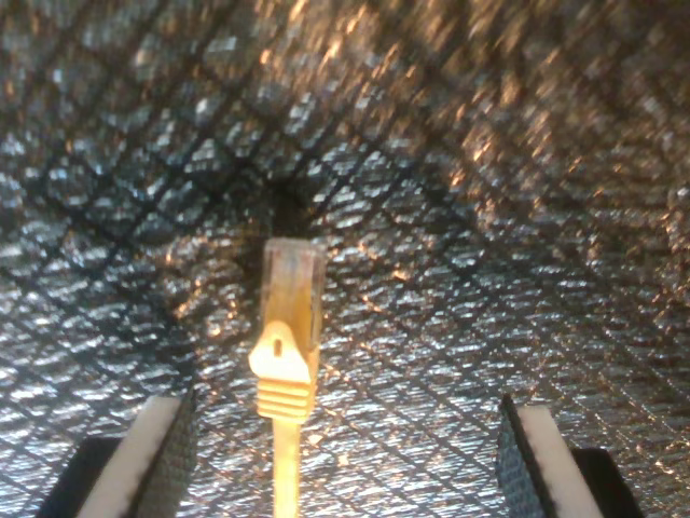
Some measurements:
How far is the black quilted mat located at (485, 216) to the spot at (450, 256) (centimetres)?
About 1.2 cm apart.
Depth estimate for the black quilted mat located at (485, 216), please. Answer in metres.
I'd estimate 0.141 m.
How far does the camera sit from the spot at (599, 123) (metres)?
It's roughly 0.136 m from the lens.
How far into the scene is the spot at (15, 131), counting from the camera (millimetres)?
It's roughly 117 mm from the lens.
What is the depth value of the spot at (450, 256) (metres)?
Maybe 0.144 m.
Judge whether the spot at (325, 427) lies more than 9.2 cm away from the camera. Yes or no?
Yes
